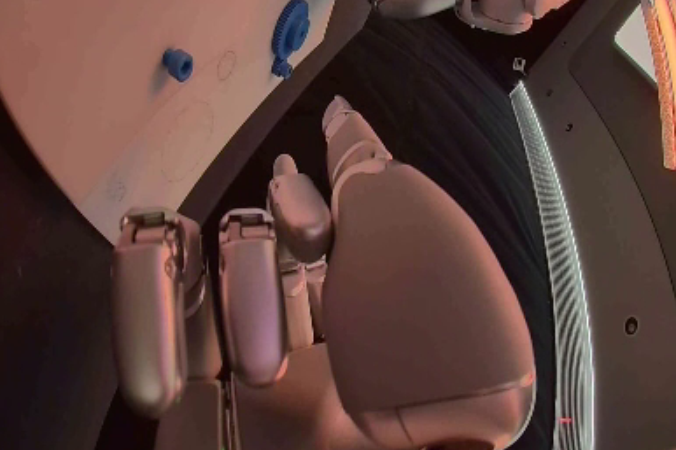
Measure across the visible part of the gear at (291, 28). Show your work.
True size ≈ 7.9 cm
Edge pixels: (272, 72), (304, 0)
Apparent size = √((304 − 272)² + (72 − 0)²) = 79 px
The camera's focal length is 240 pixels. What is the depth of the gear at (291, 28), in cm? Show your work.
Depth = focal length × true size ÷ apparent size = 240 × 7.9 ÷ 79 = 24.0 cm
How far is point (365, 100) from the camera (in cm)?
98.2
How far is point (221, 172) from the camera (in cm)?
28.8
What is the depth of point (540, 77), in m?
2.166
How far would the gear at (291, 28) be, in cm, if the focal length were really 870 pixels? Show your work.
Depth = focal length × true size ÷ apparent size = 870 × 7.9 ÷ 79 = 87.0 cm
